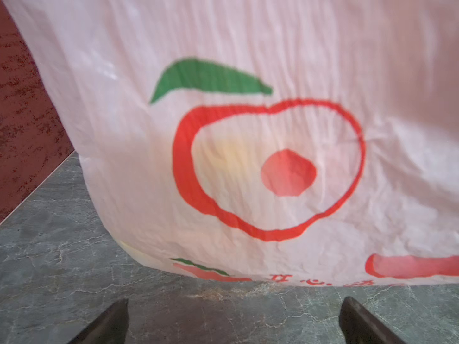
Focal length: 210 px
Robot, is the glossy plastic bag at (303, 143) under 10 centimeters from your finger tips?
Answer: Yes
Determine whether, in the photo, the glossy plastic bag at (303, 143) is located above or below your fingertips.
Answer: Above
